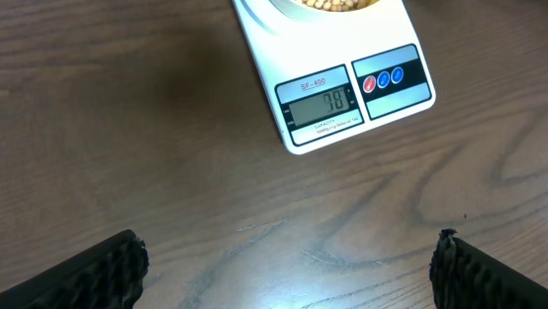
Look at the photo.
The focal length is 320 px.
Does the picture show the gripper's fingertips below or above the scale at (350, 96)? below
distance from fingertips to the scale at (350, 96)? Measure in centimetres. ~20.7 cm
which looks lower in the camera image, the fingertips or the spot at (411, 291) the spot at (411, 291)
